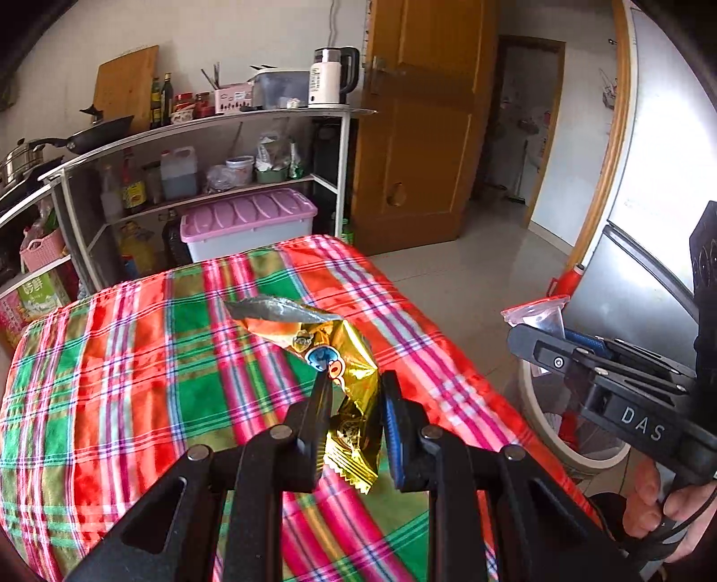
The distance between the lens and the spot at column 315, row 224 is 1.33 metres.
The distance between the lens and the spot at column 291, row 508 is 0.14 metres.
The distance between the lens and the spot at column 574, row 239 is 1.75 metres.
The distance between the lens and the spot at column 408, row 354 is 0.25 metres.
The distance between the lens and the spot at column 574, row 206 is 1.64 metres.
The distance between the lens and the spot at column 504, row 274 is 1.42 metres.
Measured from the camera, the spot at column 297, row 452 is 0.07 metres away.
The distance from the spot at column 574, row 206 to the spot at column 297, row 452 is 2.59 metres.
